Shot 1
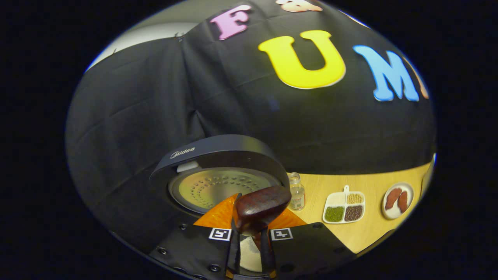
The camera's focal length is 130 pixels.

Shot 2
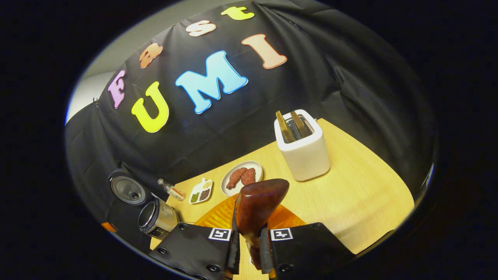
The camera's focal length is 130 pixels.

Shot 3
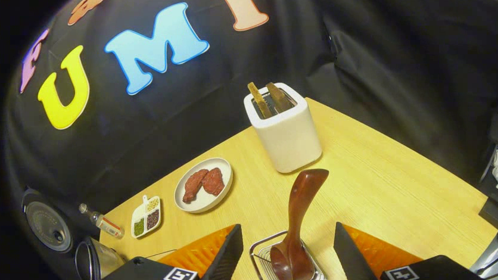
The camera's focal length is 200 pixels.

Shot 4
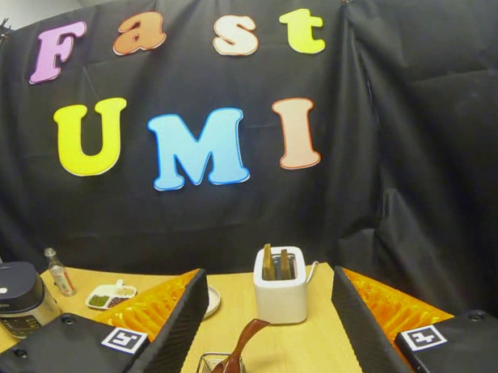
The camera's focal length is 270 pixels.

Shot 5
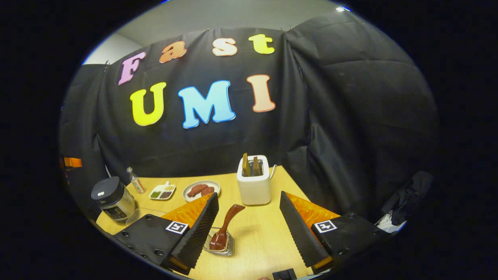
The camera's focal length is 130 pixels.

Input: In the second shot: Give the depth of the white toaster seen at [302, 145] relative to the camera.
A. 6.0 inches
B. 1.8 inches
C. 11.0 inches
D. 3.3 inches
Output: C. 11.0 inches
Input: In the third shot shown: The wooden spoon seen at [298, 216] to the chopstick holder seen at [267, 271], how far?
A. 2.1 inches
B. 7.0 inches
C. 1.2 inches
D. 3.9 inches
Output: B. 7.0 inches
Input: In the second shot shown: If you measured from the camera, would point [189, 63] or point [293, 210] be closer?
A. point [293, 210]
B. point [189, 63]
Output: A. point [293, 210]
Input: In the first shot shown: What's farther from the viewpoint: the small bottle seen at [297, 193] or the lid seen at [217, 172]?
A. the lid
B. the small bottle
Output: B. the small bottle
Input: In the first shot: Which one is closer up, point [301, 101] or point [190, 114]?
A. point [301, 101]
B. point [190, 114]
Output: A. point [301, 101]
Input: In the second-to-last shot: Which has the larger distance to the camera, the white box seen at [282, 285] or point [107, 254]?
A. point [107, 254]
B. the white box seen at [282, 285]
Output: A. point [107, 254]
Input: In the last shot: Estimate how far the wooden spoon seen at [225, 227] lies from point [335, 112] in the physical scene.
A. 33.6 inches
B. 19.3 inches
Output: A. 33.6 inches
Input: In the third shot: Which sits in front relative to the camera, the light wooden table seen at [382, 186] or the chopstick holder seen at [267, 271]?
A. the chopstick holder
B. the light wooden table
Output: A. the chopstick holder
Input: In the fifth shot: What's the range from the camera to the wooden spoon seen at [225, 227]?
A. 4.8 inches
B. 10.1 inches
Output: B. 10.1 inches
